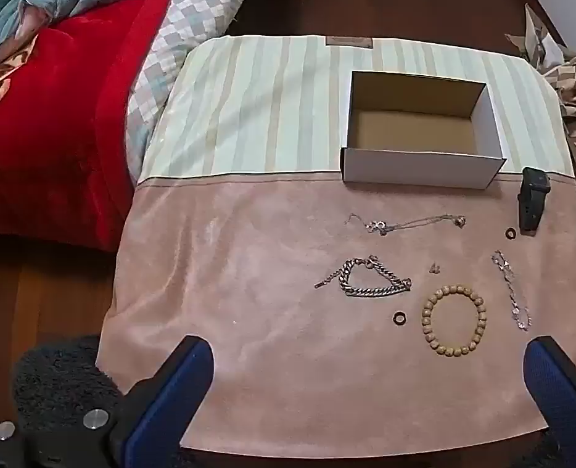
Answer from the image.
What's the distance from my viewpoint to the tiny earring @ column 433, row 267, in centimeters?
=> 38.8 centimeters
Give me the depth of the cloth-covered table @ column 253, row 291. Use centimeters.
=> 40.9 centimeters
Say the depth of the black smartwatch @ column 533, row 200. Use centimeters.
=> 36.4 centimeters
What's the distance to the point at column 467, row 95 from the camera position, in centimeters?
=> 42.4 centimeters
For this image, determine the depth of the point at column 461, row 267. Use centimeters.
=> 38.7 centimeters
What's the depth to the point at column 382, row 322, in centimeters?
=> 37.7 centimeters
